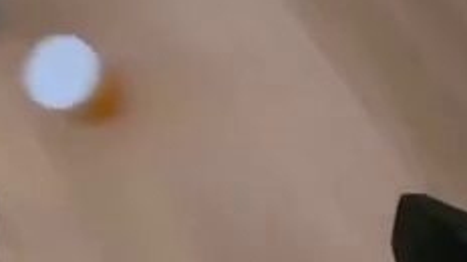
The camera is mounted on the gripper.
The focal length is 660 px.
Input: Estimate the distance between the camera and the white cap at (63, 65).
Output: Maybe 39.0 cm.
Input: Looking at the white cap at (63, 65), how wide is it?
Output: I'd say 4.5 cm.
